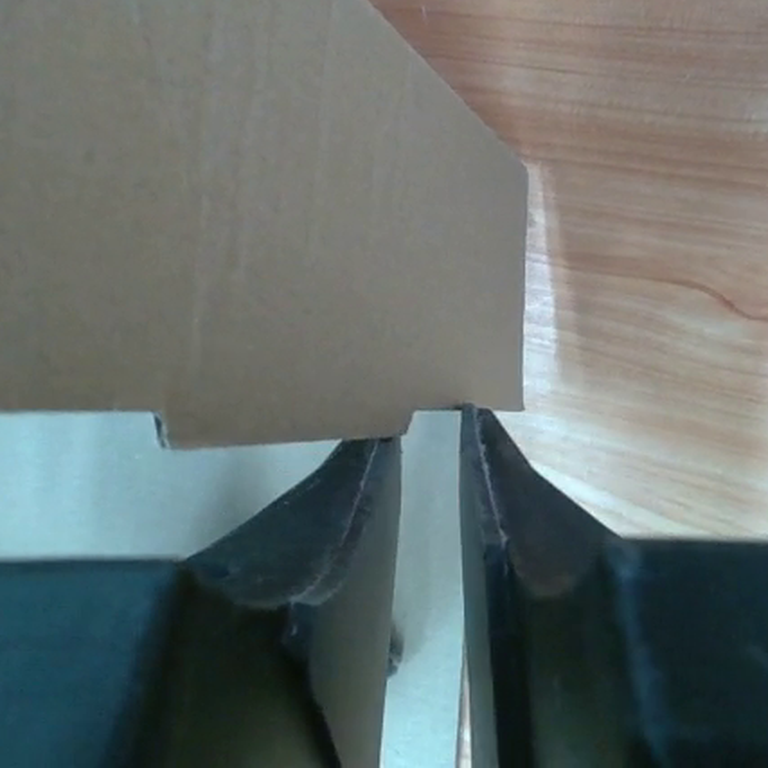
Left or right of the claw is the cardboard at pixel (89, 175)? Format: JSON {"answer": "left"}
